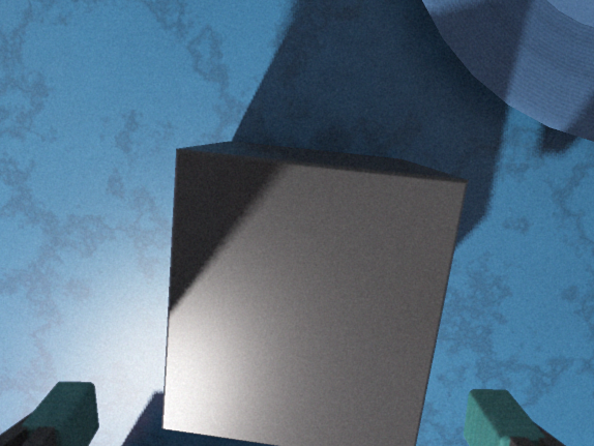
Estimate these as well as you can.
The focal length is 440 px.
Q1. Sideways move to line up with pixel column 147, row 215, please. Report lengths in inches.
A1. 2.3 inches left, more or less.

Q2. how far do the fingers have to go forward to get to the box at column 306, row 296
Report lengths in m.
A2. 0.010 metres more.

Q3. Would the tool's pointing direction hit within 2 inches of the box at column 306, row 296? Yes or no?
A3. yes

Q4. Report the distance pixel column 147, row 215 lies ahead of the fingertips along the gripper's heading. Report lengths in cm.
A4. Something like 9.0 centimetres.

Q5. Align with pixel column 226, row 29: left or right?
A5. Left for pixel column 226, row 29.

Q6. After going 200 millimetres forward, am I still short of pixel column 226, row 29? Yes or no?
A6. no

